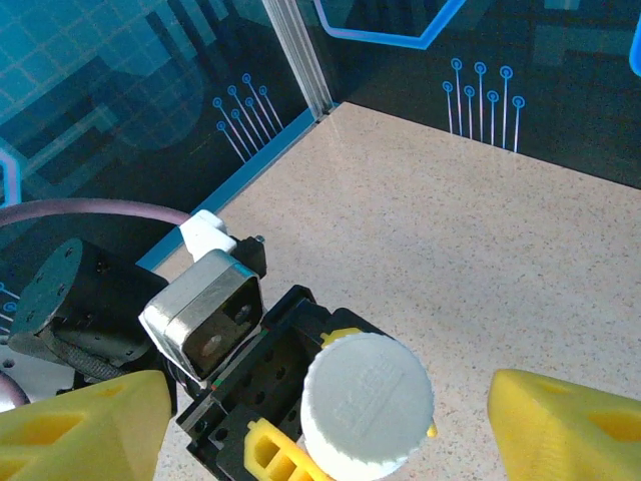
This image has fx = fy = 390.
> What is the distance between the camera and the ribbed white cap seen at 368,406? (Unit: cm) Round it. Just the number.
12
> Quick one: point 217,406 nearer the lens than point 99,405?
no
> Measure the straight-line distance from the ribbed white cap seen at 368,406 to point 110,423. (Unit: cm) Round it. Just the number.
7
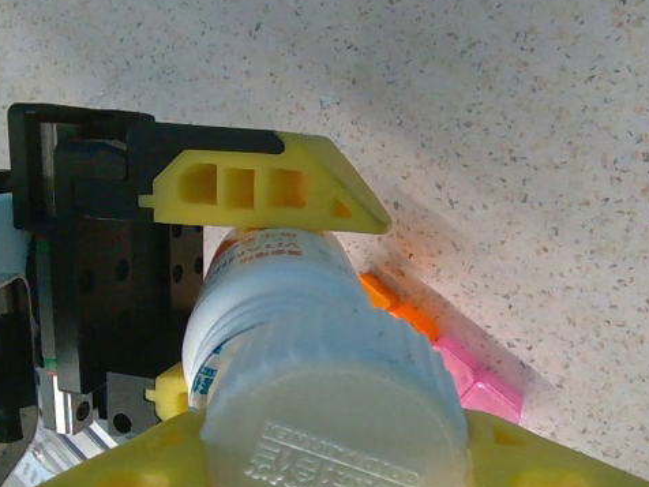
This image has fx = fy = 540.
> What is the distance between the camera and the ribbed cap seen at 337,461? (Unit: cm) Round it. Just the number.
8
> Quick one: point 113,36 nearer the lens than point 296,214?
no
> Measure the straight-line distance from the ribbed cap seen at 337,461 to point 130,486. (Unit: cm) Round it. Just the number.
3
